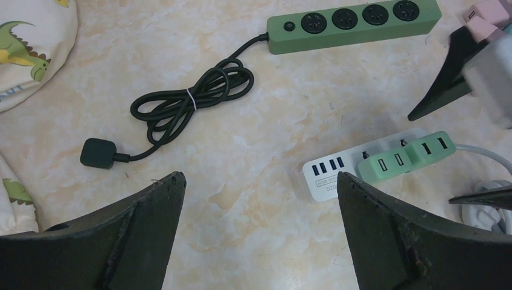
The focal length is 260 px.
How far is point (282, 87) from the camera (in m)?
0.372
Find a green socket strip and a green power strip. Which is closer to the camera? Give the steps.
Green socket strip: pixel (390, 19), depth: about 36.8 cm
Green power strip: pixel (384, 165), depth: about 25.6 cm
Depths: 25.6 < 36.8
Closer: green power strip
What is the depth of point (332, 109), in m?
0.359
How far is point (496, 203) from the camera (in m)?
0.212
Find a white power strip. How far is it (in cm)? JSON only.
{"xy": [320, 169], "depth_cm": 30.4}
